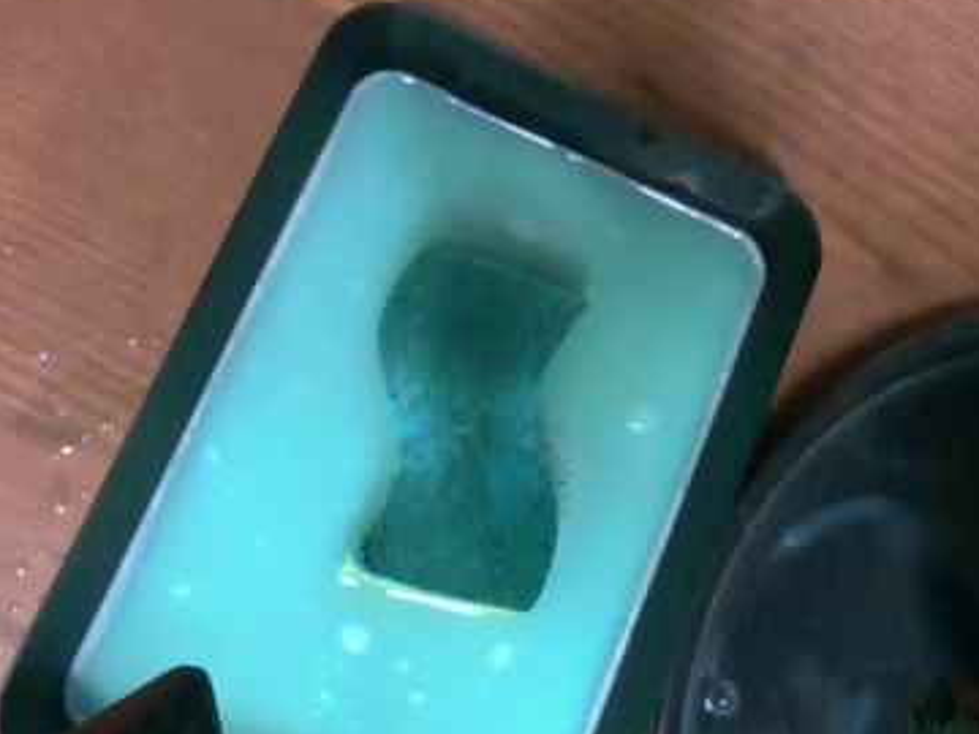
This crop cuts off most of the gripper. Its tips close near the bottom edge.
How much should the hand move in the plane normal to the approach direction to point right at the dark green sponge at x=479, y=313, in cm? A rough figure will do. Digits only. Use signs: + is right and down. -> (-3, 3)
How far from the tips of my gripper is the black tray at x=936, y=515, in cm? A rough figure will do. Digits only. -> 30
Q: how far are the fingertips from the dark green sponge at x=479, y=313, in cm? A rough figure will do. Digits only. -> 22
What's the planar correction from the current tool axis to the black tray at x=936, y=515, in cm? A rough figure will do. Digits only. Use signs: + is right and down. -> (15, 12)
